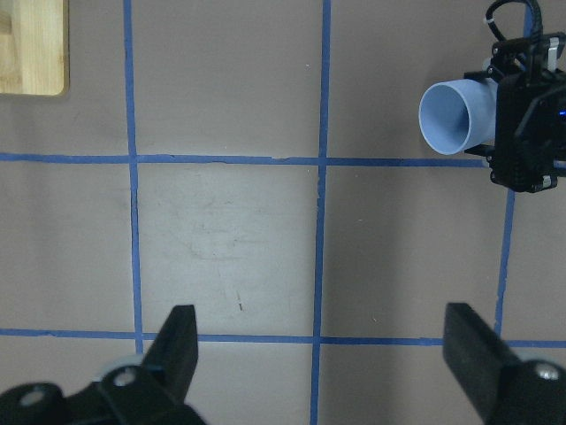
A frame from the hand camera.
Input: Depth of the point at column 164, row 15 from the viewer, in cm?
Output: About 48.8 centimetres.
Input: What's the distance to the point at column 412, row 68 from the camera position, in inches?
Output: About 19.5 inches.
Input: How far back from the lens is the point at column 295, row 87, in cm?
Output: About 49.8 centimetres.
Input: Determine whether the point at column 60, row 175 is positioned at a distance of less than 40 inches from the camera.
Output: Yes.
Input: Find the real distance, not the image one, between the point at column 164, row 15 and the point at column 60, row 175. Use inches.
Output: About 9.2 inches.
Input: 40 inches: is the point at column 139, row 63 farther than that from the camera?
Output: No.
